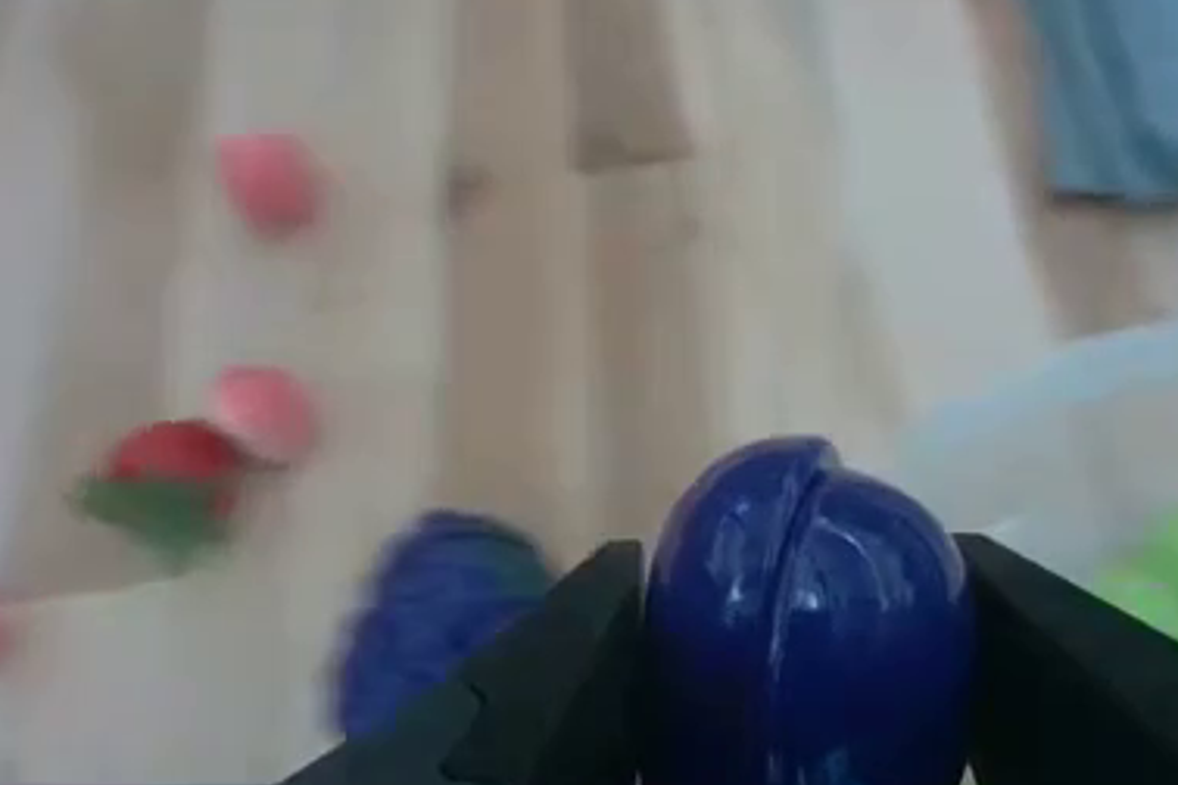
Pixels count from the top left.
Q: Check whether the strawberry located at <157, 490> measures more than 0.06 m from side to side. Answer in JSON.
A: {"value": false}
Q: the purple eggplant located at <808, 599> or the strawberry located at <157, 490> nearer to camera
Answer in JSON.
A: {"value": "purple eggplant"}
